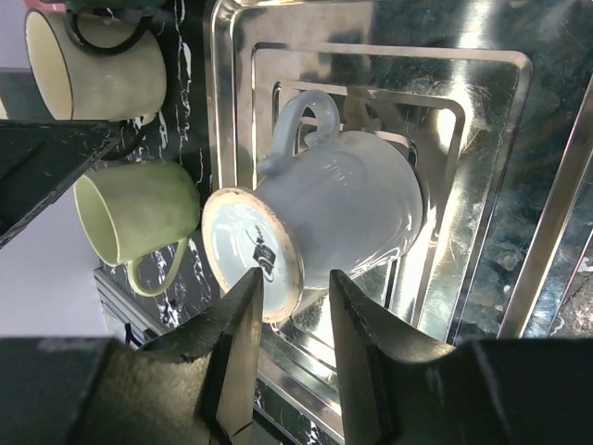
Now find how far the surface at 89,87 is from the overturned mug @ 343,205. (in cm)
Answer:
23.6 cm
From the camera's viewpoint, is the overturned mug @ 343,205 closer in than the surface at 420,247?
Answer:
yes
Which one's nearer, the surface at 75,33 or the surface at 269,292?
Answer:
the surface at 269,292
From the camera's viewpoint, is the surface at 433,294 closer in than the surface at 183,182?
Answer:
yes
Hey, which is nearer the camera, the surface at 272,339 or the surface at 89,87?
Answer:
the surface at 89,87
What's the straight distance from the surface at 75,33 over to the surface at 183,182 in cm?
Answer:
13.9 cm
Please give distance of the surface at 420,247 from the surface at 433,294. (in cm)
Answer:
3.0 cm
